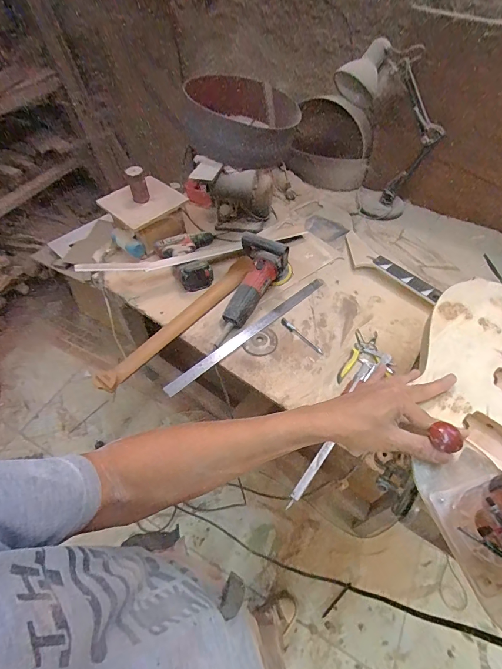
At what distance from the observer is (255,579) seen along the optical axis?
3.771ft

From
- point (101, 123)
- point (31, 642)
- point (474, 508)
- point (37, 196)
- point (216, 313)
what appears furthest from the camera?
point (37, 196)

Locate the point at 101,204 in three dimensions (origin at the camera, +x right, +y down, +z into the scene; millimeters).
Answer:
(-431, -373, 989)

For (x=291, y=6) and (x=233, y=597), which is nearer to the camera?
(x=233, y=597)

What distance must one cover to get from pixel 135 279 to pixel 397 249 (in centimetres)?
79.5

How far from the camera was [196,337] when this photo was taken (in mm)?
873

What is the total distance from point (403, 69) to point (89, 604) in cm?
117.4

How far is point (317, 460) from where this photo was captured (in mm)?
677

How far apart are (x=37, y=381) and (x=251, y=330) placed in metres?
1.283

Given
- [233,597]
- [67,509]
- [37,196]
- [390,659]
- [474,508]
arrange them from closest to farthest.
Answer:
[67,509]
[474,508]
[233,597]
[390,659]
[37,196]

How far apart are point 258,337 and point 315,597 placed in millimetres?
898

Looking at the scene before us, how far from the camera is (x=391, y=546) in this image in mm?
1184

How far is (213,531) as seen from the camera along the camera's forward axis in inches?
48.62

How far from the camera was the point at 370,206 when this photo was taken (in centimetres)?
116.1

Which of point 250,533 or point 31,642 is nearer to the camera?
point 31,642

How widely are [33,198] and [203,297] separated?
1.363 metres

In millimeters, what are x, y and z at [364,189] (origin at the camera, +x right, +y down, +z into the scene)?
(407, -521, 1230)

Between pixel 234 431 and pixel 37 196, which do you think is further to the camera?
pixel 37 196

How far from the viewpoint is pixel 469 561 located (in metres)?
0.324

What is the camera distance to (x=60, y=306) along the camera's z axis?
1.827 meters

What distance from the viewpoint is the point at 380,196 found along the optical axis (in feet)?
3.815

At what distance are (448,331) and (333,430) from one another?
9.85 inches

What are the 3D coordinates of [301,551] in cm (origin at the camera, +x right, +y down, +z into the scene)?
(17.6, 76.1, 120.4)
